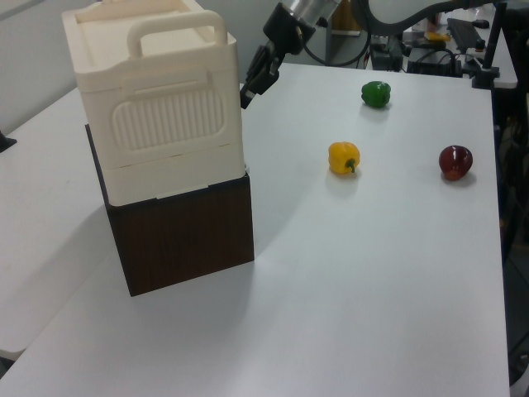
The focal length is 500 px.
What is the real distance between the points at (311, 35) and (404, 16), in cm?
17.5
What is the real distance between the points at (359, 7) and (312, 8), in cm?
9.9
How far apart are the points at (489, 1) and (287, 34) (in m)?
0.296
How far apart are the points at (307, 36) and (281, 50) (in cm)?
4.7
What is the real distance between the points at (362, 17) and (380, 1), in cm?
3.7
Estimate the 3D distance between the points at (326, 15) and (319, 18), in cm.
1.4
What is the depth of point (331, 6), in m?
0.786
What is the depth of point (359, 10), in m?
0.707
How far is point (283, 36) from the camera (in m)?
0.808
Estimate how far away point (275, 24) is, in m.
0.809
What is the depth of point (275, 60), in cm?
82.7
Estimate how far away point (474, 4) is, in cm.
69.6
